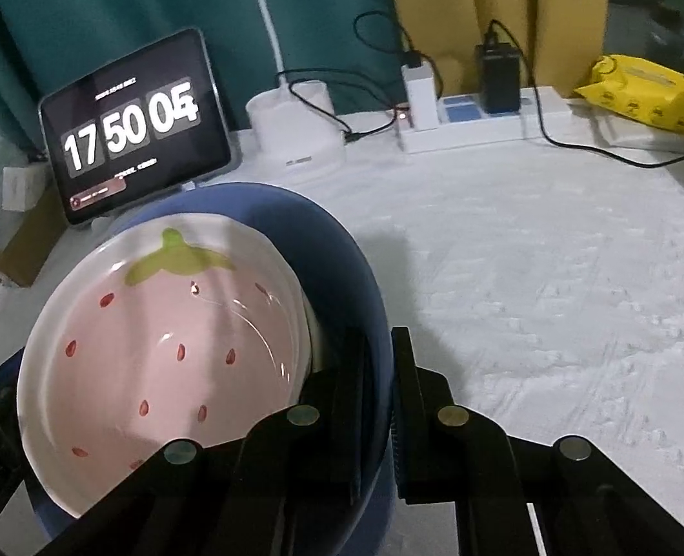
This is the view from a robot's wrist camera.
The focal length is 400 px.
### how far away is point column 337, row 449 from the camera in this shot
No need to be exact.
Roughly 75 mm.

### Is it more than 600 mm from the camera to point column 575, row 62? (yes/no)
No.

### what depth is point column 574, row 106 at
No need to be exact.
Roughly 362 mm.

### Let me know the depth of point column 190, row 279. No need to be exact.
Roughly 162 mm.

